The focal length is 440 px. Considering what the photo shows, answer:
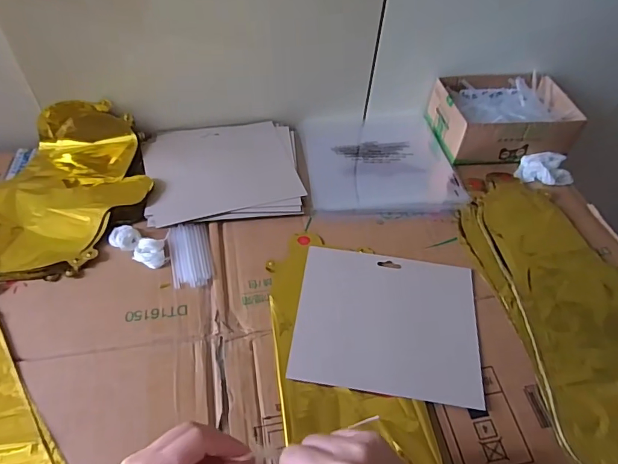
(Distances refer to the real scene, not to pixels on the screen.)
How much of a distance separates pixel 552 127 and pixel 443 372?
0.390 meters

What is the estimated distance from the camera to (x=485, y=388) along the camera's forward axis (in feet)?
1.449

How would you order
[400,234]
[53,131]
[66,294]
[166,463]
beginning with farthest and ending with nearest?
[53,131], [400,234], [66,294], [166,463]

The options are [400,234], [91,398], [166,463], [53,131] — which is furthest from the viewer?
[53,131]

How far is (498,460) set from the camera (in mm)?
405

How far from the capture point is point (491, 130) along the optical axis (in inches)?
24.21

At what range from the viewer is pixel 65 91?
581 millimetres

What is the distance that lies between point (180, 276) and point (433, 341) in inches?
11.30

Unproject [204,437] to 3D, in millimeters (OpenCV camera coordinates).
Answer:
(-69, 135, 292)

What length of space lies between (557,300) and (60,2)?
2.174ft

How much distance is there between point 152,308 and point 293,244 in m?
0.176

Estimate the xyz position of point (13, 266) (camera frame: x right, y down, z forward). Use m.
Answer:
(-0.327, 0.038, 0.490)

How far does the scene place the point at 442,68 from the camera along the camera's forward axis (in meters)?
0.678

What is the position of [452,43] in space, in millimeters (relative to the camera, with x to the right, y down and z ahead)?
(213, -280, 659)

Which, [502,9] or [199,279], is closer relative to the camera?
[199,279]

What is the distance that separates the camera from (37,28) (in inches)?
20.56

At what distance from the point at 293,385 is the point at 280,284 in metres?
0.113

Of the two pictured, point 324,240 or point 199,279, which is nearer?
point 199,279

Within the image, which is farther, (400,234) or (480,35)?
(480,35)

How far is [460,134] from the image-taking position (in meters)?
0.617

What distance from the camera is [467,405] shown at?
43.1 cm

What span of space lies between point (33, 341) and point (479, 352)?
17.89 inches

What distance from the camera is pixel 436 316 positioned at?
0.490 m
